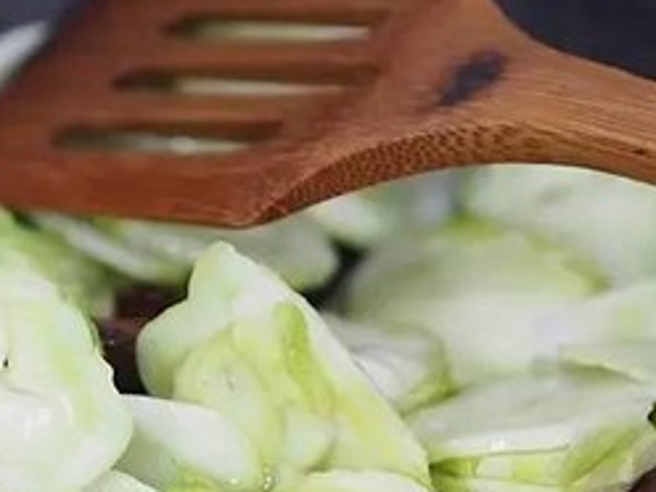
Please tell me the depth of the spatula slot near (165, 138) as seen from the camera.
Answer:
65.6 cm
